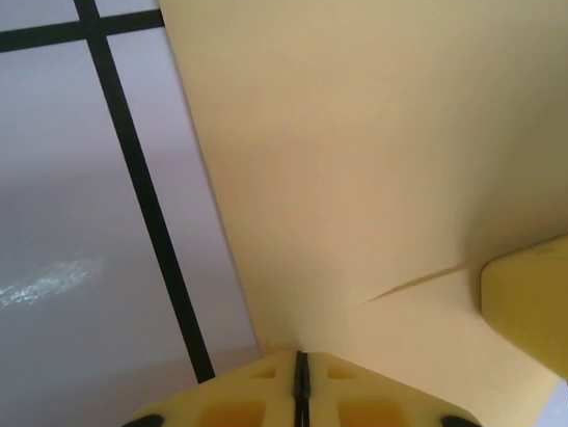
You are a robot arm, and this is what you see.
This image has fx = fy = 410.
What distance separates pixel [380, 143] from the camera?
approximately 10 centimeters
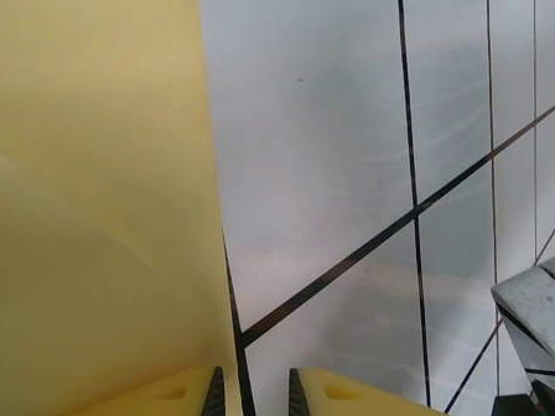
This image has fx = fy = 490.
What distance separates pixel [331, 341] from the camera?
approximately 14 centimeters
